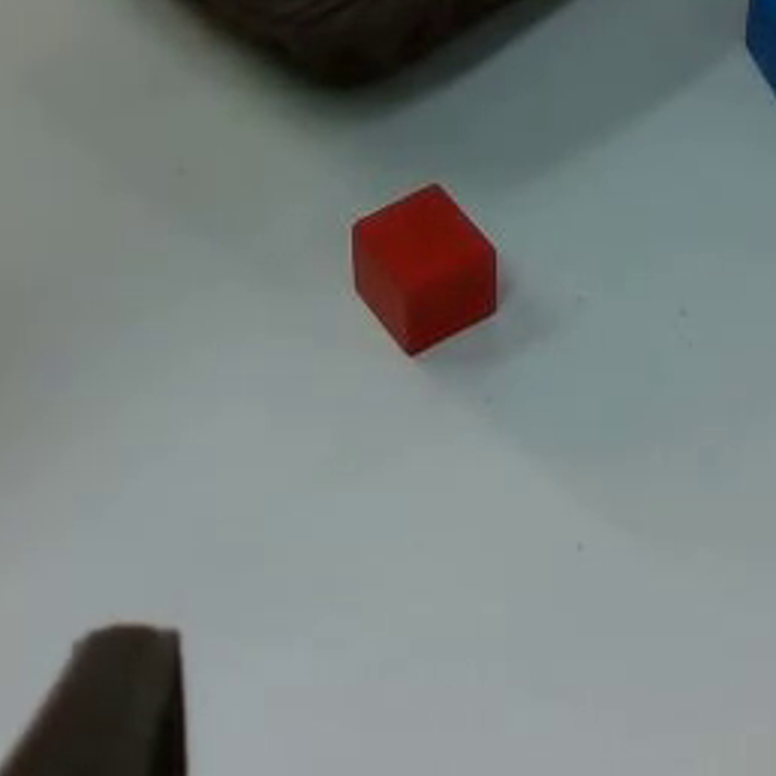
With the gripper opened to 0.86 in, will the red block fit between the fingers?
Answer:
nope
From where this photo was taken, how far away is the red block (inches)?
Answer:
19.1 in
